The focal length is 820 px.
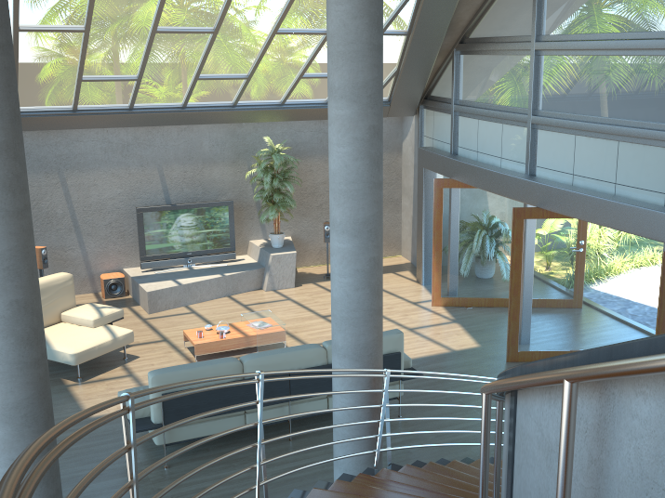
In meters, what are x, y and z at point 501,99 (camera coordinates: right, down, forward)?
(2.27, -2.00, 10.99)

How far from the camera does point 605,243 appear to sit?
9.90 metres

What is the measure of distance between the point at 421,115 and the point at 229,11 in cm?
500

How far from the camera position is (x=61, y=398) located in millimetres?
9465

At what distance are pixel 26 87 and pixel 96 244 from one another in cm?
325

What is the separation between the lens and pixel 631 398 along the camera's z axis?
6.44 feet

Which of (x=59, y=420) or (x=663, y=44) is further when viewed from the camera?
(x=59, y=420)

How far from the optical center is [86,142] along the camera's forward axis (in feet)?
43.0

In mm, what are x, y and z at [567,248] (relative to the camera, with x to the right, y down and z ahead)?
(2868, -7, 9913)

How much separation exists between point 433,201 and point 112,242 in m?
5.28

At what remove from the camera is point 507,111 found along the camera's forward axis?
1083cm

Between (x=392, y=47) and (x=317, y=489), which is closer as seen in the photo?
(x=317, y=489)

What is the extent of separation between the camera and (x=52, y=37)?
9894 mm

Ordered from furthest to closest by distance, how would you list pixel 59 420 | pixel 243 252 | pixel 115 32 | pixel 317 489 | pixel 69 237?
pixel 243 252
pixel 69 237
pixel 115 32
pixel 59 420
pixel 317 489

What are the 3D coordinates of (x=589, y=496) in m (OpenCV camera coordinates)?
(0.71, 0.68, 2.22)

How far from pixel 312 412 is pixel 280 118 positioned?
8.82 meters

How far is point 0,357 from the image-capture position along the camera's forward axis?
4967 millimetres

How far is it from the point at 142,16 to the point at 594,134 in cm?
536

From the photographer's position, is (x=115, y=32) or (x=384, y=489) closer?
(x=384, y=489)

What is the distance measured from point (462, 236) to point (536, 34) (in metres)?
3.42

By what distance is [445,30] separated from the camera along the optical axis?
11432mm

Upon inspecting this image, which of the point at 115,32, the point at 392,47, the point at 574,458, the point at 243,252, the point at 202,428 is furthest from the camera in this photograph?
the point at 243,252

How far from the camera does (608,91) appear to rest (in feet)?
28.9
